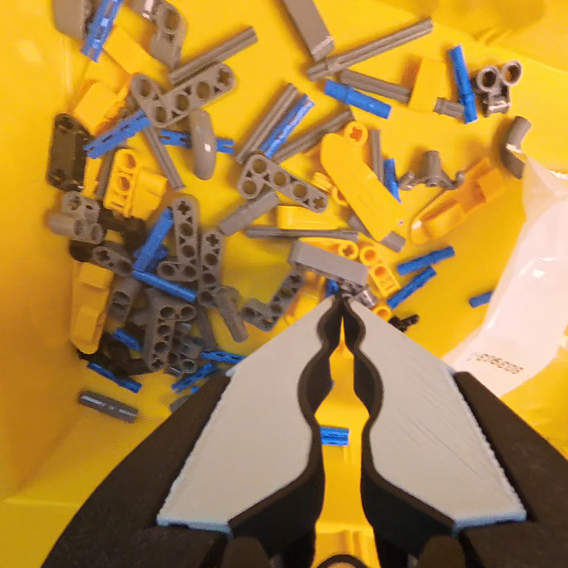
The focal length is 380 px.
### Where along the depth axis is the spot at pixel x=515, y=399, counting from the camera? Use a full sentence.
Along the camera's viewing axis, the spot at pixel x=515, y=399 is 17.7 cm out.

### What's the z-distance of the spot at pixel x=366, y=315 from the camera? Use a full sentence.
The camera sees the spot at pixel x=366, y=315 at a depth of 11.7 cm.

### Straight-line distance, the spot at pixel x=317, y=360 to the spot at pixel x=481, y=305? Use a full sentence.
The spot at pixel x=317, y=360 and the spot at pixel x=481, y=305 sit about 10.4 cm from each other.

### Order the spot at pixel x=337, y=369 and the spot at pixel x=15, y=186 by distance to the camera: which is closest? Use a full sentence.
In the comparison between the spot at pixel x=337, y=369 and the spot at pixel x=15, y=186, the closer to the camera is the spot at pixel x=15, y=186.

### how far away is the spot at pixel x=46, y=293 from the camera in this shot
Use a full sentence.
The estimated depth of the spot at pixel x=46, y=293 from the camera is 15.5 cm.

